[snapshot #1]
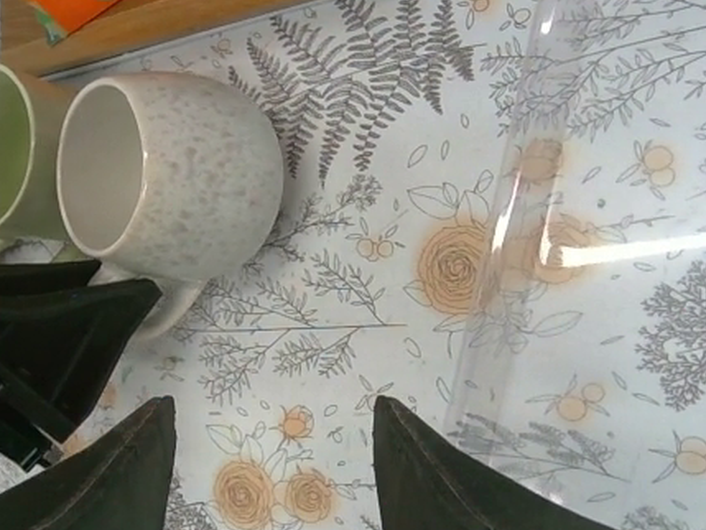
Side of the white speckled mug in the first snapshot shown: left.
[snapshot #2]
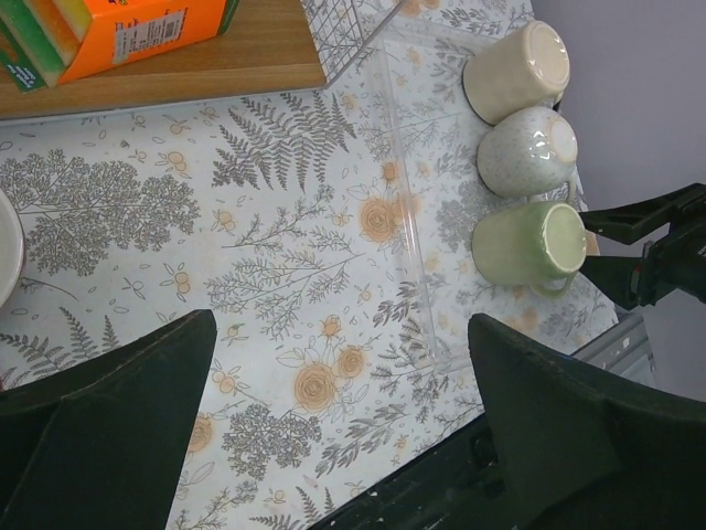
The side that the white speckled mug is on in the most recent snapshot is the right.
